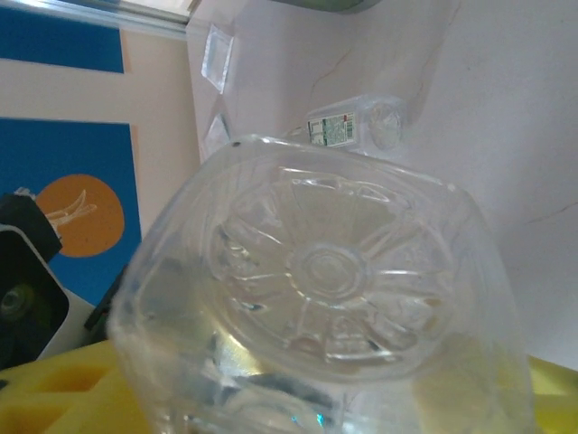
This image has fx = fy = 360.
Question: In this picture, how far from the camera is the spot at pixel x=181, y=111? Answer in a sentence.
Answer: The spot at pixel x=181, y=111 sits 820 millimetres from the camera.

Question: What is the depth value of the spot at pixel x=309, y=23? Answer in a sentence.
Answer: Along the camera's viewing axis, the spot at pixel x=309, y=23 is 442 millimetres out.

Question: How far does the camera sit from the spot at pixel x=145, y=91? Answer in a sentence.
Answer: Looking through the camera, the spot at pixel x=145, y=91 is about 778 millimetres away.

